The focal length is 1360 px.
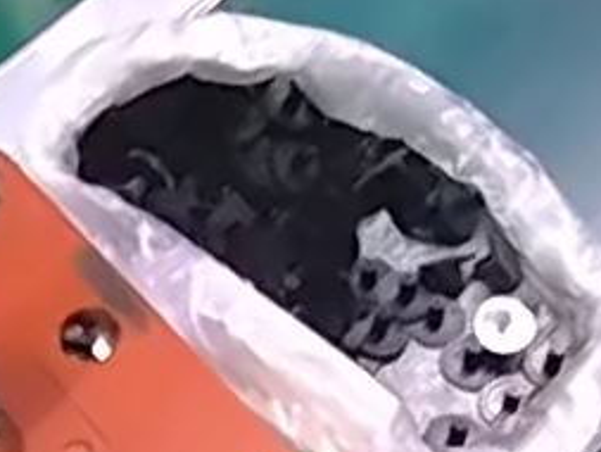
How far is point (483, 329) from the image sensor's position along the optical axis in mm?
454

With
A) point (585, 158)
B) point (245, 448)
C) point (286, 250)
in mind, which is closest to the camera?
point (245, 448)

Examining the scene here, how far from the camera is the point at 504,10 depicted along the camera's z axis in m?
0.555

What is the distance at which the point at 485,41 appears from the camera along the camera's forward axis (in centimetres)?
54.3

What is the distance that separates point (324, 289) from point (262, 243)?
0.027 m

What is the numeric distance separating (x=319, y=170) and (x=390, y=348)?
71 mm

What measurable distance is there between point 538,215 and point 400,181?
0.050 meters

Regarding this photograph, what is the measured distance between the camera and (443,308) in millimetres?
469

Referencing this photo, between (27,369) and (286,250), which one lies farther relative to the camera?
(286,250)

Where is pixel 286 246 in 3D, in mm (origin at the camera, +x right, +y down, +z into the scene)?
(-5, 7, 471)

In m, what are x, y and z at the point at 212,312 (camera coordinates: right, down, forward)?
(-0.027, 0.026, 0.412)

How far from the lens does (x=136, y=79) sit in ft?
1.522

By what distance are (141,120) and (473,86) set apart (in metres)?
0.136

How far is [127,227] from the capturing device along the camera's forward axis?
1.403 ft

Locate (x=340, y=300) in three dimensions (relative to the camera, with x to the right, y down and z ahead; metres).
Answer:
(0.014, 0.026, 0.463)

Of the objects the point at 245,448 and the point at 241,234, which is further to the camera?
the point at 241,234

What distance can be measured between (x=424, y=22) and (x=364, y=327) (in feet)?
0.477

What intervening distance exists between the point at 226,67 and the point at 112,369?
0.129m

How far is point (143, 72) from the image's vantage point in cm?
46.3

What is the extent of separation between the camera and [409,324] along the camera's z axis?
0.466 meters

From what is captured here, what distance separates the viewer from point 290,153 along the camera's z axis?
49.2 cm

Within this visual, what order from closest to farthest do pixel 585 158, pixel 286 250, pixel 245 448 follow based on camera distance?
pixel 245 448 → pixel 286 250 → pixel 585 158

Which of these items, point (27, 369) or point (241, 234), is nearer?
point (27, 369)
